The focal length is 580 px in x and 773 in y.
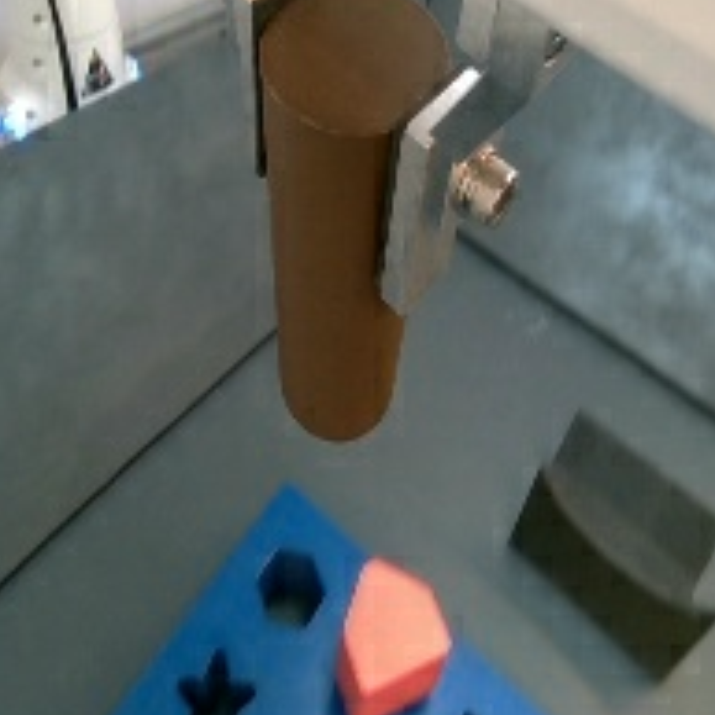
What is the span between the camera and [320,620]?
14.41 inches

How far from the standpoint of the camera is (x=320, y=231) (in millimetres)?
126

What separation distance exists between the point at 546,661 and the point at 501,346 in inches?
9.24

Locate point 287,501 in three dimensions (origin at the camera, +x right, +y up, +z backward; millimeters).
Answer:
(-50, -76, -407)

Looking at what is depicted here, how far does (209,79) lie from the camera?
51.3 centimetres

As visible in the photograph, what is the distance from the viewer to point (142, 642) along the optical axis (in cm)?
39.2

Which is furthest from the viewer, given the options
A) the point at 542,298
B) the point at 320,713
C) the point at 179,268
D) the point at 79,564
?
the point at 542,298

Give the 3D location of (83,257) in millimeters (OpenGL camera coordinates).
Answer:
(-216, 59, -436)

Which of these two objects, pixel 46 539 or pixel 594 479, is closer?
pixel 46 539

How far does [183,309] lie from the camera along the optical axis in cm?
49.2

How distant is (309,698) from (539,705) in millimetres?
166

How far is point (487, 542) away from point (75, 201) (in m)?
0.381

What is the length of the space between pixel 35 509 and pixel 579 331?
20.41 inches

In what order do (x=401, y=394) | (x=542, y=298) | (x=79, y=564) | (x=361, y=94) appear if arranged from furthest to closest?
1. (x=542, y=298)
2. (x=401, y=394)
3. (x=79, y=564)
4. (x=361, y=94)

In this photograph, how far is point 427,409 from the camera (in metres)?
0.535

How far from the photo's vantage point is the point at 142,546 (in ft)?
1.405

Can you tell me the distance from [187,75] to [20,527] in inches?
12.32

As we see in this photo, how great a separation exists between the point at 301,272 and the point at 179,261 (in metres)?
0.381

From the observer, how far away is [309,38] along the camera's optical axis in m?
0.120

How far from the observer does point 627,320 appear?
597mm

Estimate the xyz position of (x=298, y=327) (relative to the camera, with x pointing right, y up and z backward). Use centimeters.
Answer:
(-1.6, 0.6, -15.4)

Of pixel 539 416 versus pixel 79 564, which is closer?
pixel 79 564

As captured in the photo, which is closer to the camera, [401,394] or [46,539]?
[46,539]
